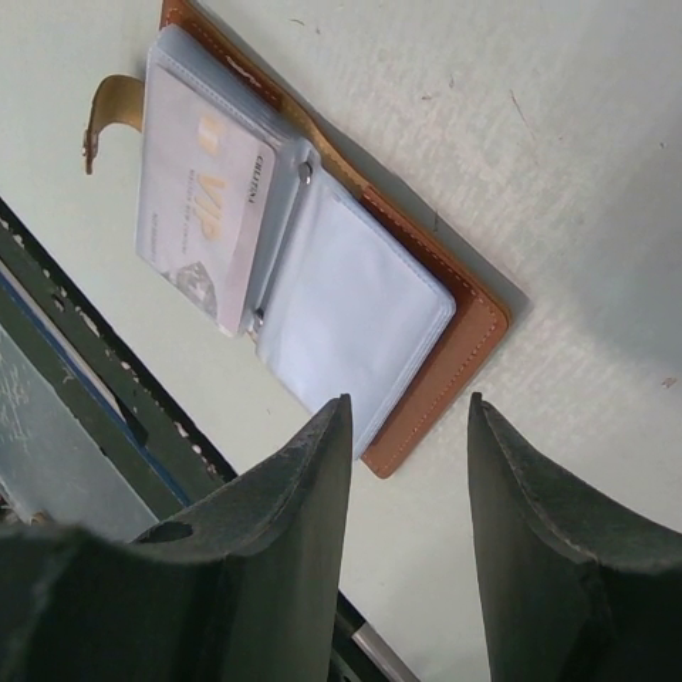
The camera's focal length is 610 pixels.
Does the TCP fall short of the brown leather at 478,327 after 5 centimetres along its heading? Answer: no
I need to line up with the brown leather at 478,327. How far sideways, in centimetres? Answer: 2.0 centimetres to the right
